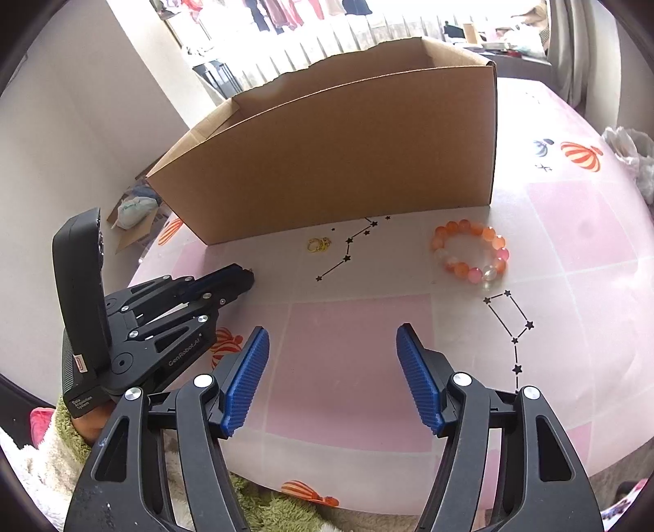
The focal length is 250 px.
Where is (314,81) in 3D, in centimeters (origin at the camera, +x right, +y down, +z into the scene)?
(-2.7, -26.8, 28.8)

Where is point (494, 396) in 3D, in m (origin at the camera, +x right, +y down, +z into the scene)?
(0.060, 0.047, 0.071)

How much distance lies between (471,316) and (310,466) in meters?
0.140

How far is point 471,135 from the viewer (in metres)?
0.131

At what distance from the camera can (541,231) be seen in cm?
15.2

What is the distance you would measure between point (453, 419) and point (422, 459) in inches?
2.88

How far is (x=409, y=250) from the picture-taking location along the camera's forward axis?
0.615 feet

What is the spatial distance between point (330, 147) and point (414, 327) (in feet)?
0.433

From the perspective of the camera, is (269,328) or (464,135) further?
(269,328)

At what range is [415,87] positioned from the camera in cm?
11.2

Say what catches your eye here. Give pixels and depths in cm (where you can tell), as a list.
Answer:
- gold ring (316,244)
- tablecloth (360,369): 15.0 cm
- cardboard box (348,163): 17.0 cm

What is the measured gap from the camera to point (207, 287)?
19.0 cm

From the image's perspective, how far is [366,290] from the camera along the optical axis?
0.181 metres

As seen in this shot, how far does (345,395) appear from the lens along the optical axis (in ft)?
0.469

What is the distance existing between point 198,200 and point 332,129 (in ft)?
0.499

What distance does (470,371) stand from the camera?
12.5 cm

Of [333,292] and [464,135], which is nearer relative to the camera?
[464,135]

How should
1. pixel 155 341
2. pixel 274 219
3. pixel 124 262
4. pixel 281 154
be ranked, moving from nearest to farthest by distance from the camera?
pixel 155 341 < pixel 281 154 < pixel 274 219 < pixel 124 262
